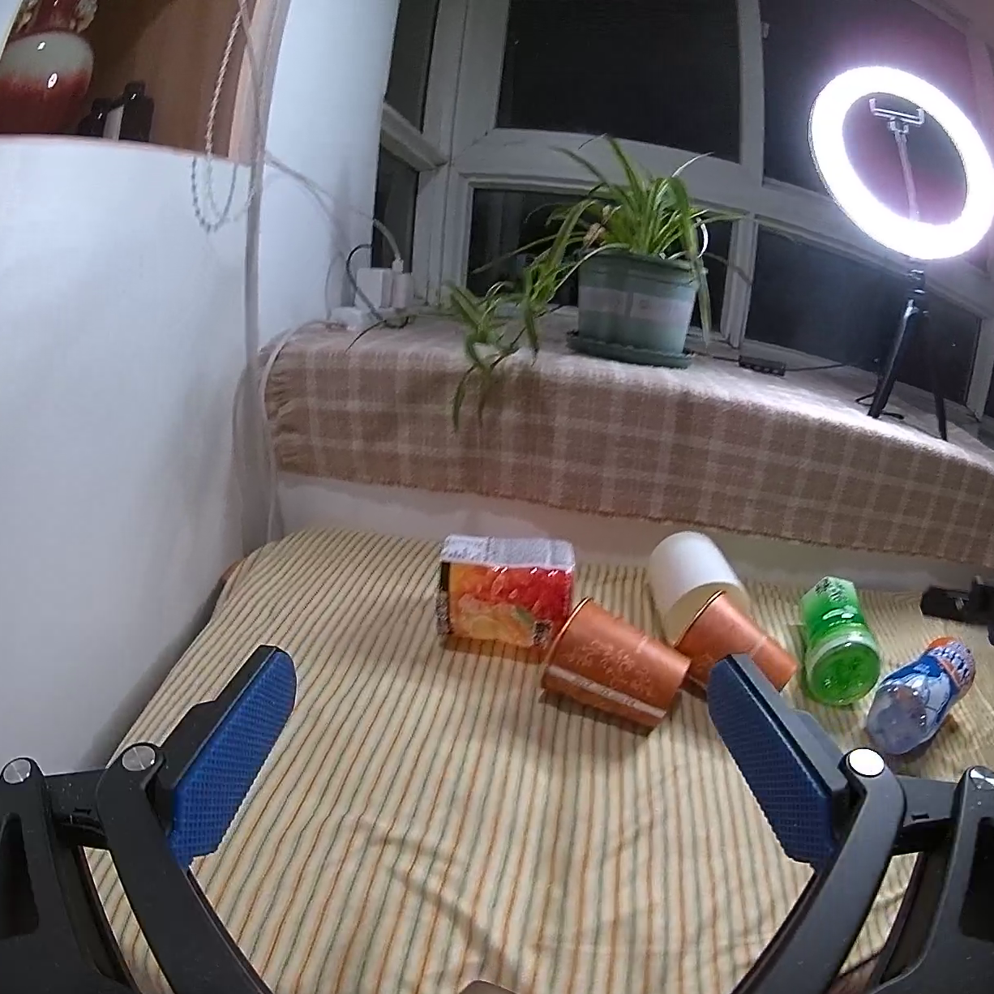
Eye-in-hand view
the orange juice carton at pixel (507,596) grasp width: 9.1 cm
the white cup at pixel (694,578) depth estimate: 35.9 cm
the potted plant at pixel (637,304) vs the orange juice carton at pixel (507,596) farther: the potted plant
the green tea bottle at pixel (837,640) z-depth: 30.4 cm
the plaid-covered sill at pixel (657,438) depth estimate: 42.7 cm
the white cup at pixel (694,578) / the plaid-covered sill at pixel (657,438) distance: 13.5 cm
